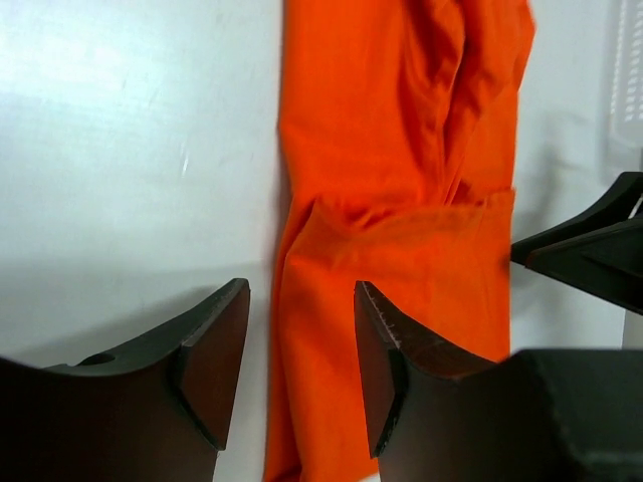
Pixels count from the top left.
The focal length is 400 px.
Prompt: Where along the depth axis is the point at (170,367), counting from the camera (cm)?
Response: 7.4 cm.

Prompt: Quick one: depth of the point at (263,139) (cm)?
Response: 16.9 cm.

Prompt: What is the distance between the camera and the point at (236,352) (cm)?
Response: 13.0 cm.

